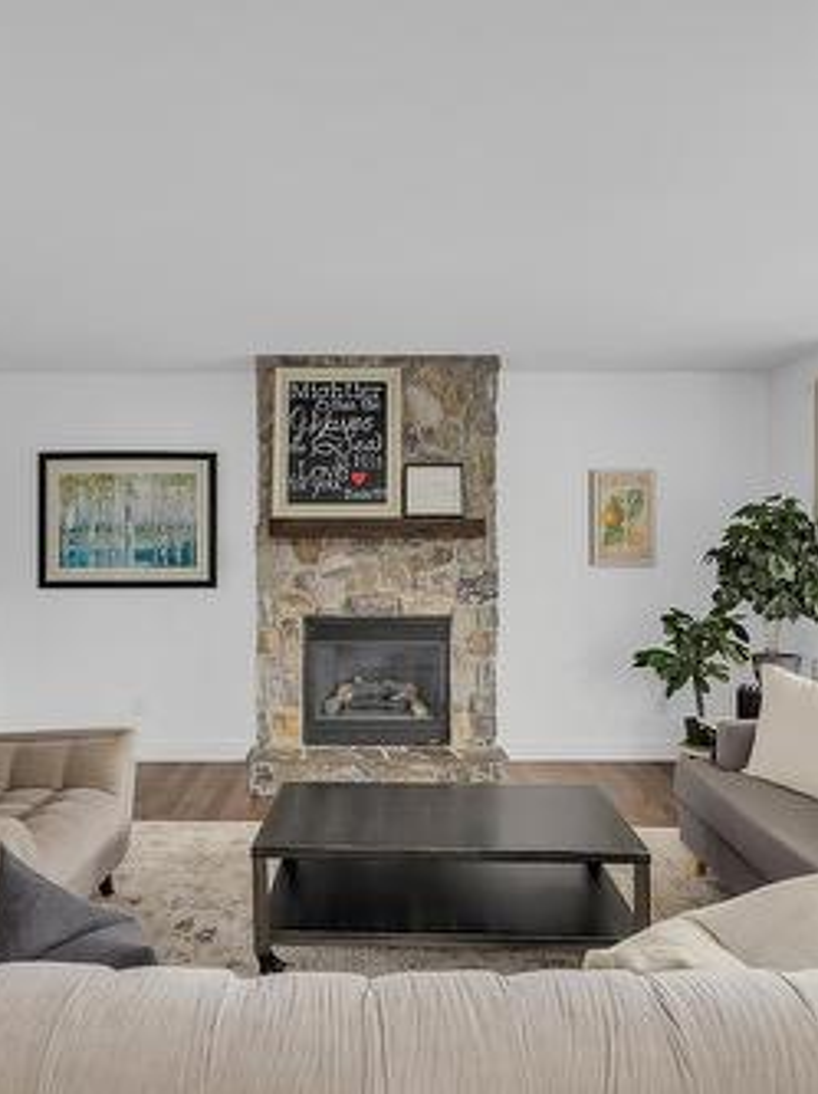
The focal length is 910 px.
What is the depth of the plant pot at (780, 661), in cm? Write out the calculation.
Edges: (751, 668), (801, 656)
True size ≈ 28.6 cm
Size in the image = sqrt((801 - 751)^2 + (668 - 656)^2) = 51 px
Depth = focal length * true size / size in the image = 910 * 28.6 / 51 = 510.3 cm
